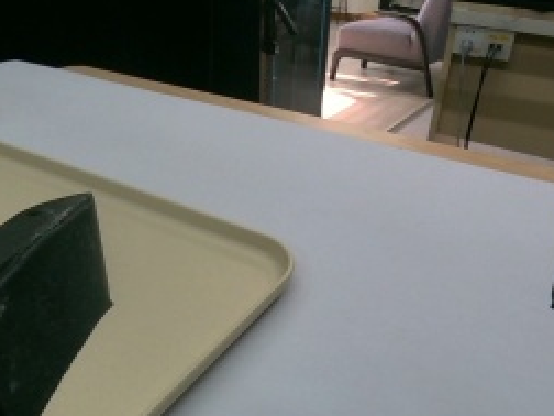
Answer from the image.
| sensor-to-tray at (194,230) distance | 32 centimetres. |
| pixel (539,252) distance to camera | 32 centimetres. |
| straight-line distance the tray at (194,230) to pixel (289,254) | 7 centimetres. |
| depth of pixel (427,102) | 298 centimetres. |
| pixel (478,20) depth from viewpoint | 137 centimetres. |
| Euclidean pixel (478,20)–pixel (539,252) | 126 centimetres. |
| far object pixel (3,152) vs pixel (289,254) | Pixel (3,152). |
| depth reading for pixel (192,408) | 20 centimetres. |
